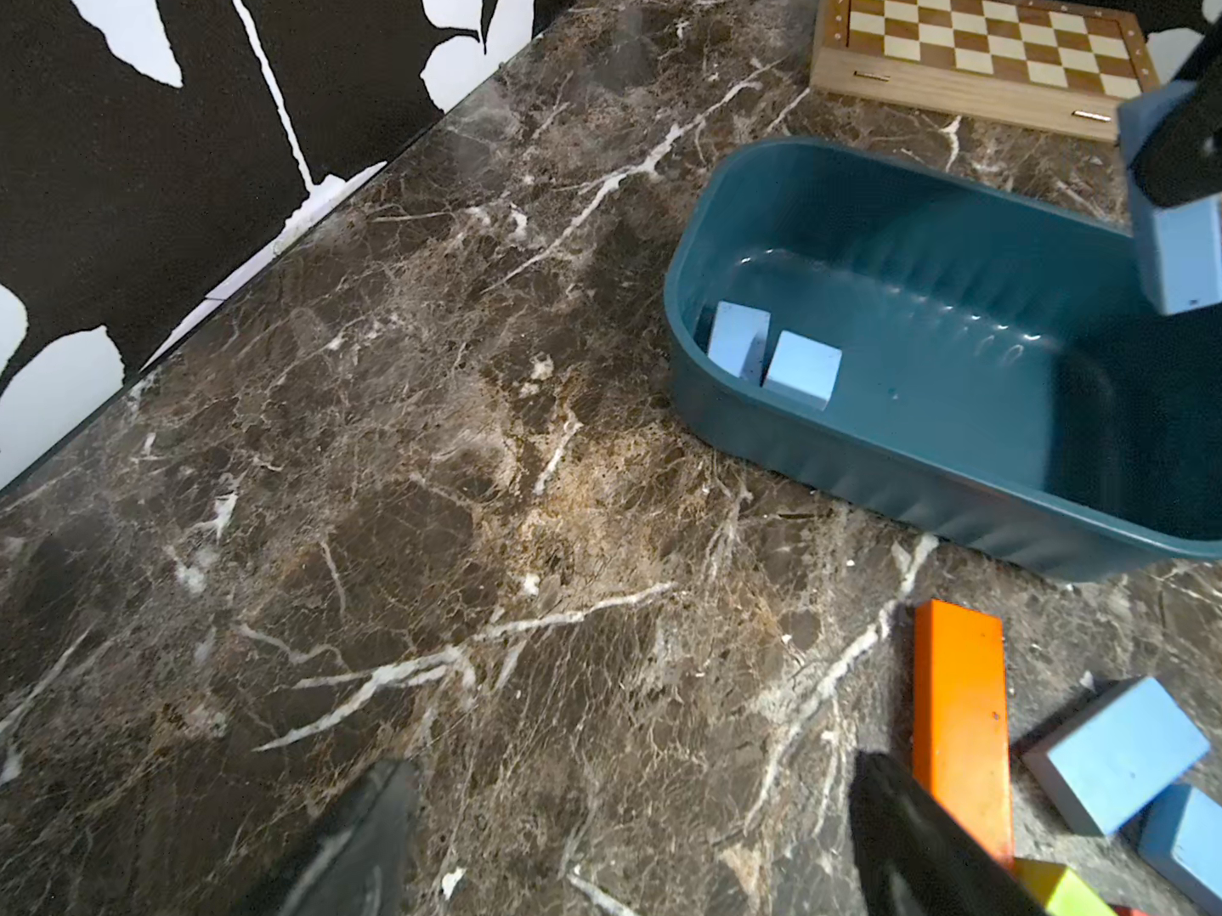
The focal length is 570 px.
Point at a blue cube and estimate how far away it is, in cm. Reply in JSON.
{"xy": [803, 372], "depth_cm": 26.8}
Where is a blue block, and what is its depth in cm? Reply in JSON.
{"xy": [1217, 861], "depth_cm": 20.1}
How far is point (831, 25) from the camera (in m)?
0.426
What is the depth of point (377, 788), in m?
0.084
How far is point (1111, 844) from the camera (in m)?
0.214
